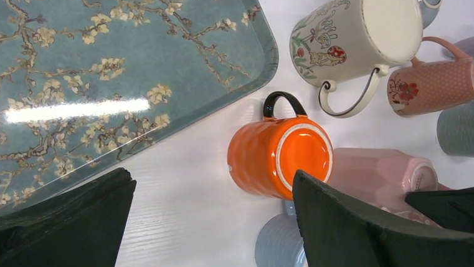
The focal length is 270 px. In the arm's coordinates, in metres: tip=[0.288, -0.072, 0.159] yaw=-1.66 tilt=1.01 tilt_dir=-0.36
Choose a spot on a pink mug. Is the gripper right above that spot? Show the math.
Pink mug: at (431, 87)
Where the gripper would land: (161, 167)
Error right in the picture ≈ 0.373 m
Error up in the picture ≈ 0.113 m
Picture right, in the arm's axes = (cos(yaw), sin(yaw)) = (cos(-1.66), sin(-1.66)) = (-0.089, -0.996)
Picture up, in the arm's axes = (-sin(yaw), cos(yaw)) = (0.996, -0.089)
Move = error right × picture right + error up × picture up = 0.373 × (-0.089, -0.996) + 0.113 × (0.996, -0.089) = (0.079, -0.382) m
Goal = tip + move = (0.288, -0.072) + (0.079, -0.382) = (0.367, -0.454) m
Length of the move = √(0.079² + (-0.382)²) = 0.390 m
Lined up (within 0.02 m)? 0.390 ≥ 0.02, so no
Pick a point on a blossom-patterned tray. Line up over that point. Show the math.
Blossom-patterned tray: at (92, 68)
Where the gripper would land: (161, 167)
Error right in the picture ≈ -0.070 m
Error up in the picture ≈ 0.095 m
Picture right, in the arm's axes = (cos(yaw), sin(yaw)) = (cos(-1.66), sin(-1.66)) = (-0.089, -0.996)
Picture up, in the arm's axes = (-sin(yaw), cos(yaw)) = (0.996, -0.089)
Move = error right × picture right + error up × picture up = -0.070 × (-0.089, -0.996) + 0.095 × (0.996, -0.089) = (0.101, 0.061) m
Goal = tip + move = (0.288, -0.072) + (0.101, 0.061) = (0.389, -0.011) m
Length of the move = √(0.101² + 0.061²) = 0.118 m
Lined up before moving (within 0.02 m)? 0.118 ≥ 0.02, so no
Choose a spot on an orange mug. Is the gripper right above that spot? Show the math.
Orange mug: at (277, 146)
Where the gripper would land: (161, 167)
Error right in the picture ≈ 0.091 m
Error up in the picture ≈ 0.019 m
Picture right, in the arm's axes = (cos(yaw), sin(yaw)) = (cos(-1.66), sin(-1.66)) = (-0.089, -0.996)
Picture up, in the arm's axes = (-sin(yaw), cos(yaw)) = (0.996, -0.089)
Move = error right × picture right + error up × picture up = 0.091 × (-0.089, -0.996) + 0.019 × (0.996, -0.089) = (0.011, -0.092) m
Goal = tip + move = (0.288, -0.072) + (0.011, -0.092) = (0.299, -0.164) m
Length of the move = √(0.011² + (-0.092)²) = 0.093 m
Lined up (within 0.02 m)? 0.093 ≥ 0.02, so no
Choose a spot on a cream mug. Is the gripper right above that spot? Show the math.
Cream mug: at (356, 38)
Where the gripper would land: (161, 167)
Error right in the picture ≈ 0.179 m
Error up in the picture ≈ 0.131 m
Picture right, in the arm's axes = (cos(yaw), sin(yaw)) = (cos(-1.66), sin(-1.66)) = (-0.089, -0.996)
Picture up, in the arm's axes = (-sin(yaw), cos(yaw)) = (0.996, -0.089)
Move = error right × picture right + error up × picture up = 0.179 × (-0.089, -0.996) + 0.131 × (0.996, -0.089) = (0.115, -0.190) m
Goal = tip + move = (0.288, -0.072) + (0.115, -0.190) = (0.403, -0.262) m
Length of the move = √(0.115² + (-0.190)²) = 0.222 m
Lined up (within 0.02 m)? 0.222 ≥ 0.02, so no
